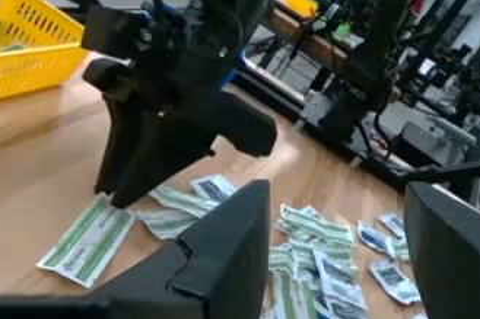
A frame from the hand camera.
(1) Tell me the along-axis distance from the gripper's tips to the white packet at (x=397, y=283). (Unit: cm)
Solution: 31.3
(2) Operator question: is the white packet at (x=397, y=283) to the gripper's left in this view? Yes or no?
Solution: no
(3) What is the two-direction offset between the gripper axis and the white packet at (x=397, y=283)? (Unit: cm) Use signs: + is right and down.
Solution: 9.6, 27.0
